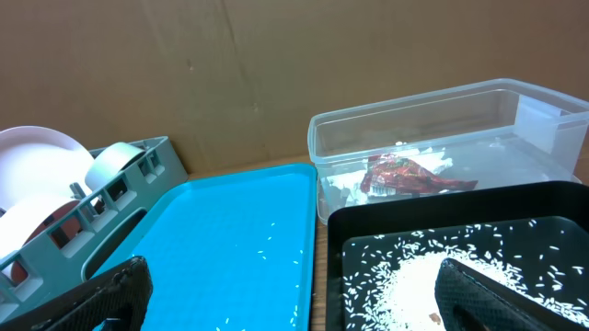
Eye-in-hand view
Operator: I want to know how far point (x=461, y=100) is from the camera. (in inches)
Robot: About 18.7 in from the camera.
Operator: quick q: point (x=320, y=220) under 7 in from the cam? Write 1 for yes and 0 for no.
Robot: 0
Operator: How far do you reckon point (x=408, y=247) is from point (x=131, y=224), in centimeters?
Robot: Around 42.5 cm, point to point.
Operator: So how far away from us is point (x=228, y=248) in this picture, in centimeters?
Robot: About 40.8 cm from the camera.
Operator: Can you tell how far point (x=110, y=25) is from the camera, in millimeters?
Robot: About 554 mm from the camera.
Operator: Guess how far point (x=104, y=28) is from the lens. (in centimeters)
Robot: I'd estimate 55.9 cm.
